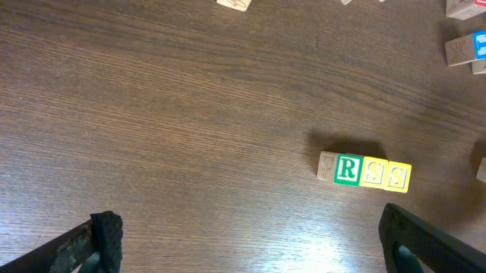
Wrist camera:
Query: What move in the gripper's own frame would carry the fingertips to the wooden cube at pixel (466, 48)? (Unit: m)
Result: right 0.259 m, up 0.040 m, forward 0.230 m
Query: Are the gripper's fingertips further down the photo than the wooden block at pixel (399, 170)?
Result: yes
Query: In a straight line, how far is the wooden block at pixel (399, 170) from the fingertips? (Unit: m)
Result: approx. 0.229 m
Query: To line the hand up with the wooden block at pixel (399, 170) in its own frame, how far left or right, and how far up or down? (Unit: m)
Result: right 0.163 m, down 0.072 m
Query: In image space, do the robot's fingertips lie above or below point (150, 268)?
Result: above
